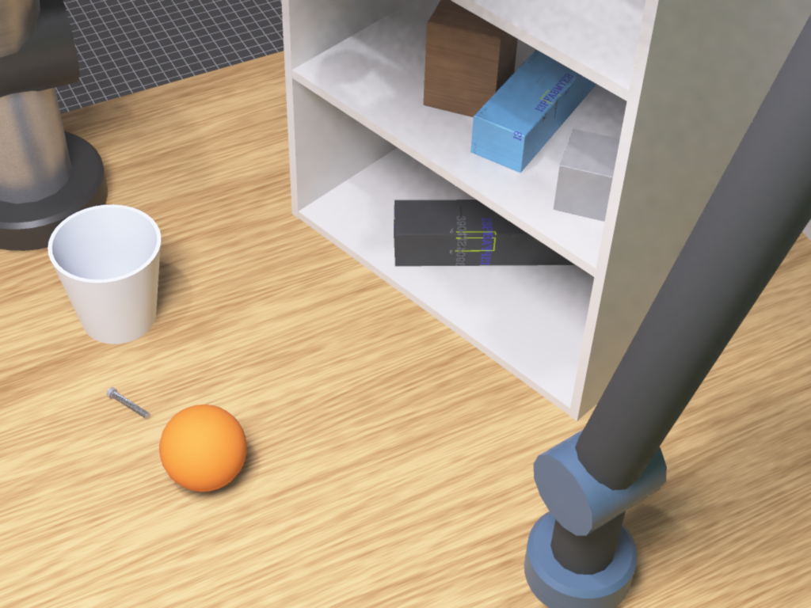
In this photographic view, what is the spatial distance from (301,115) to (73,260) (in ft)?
0.77

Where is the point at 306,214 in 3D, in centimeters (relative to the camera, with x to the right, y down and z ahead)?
(-9.3, -8.4, 124.7)

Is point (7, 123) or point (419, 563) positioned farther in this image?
point (7, 123)

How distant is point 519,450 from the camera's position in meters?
1.08

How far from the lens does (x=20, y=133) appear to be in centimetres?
115.3

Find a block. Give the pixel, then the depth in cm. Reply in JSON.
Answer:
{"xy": [465, 59], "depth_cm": 105.4}

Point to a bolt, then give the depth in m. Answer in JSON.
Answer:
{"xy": [127, 402], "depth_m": 1.091}

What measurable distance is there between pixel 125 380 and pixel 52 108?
0.25m

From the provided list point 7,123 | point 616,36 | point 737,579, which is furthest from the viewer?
point 7,123

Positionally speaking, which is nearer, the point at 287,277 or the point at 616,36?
the point at 616,36

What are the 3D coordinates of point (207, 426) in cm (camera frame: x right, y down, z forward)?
(-14.9, 9.2, 100.3)

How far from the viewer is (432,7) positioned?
1.20 m

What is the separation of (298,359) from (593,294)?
27.6cm

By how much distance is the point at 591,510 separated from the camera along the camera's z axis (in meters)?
0.87

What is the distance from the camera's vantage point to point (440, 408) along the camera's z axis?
1105 millimetres

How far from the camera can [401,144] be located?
1.07 meters

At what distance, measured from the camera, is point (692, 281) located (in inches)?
27.25

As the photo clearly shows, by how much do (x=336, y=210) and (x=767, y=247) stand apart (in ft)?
2.14

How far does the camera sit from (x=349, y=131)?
1.24m
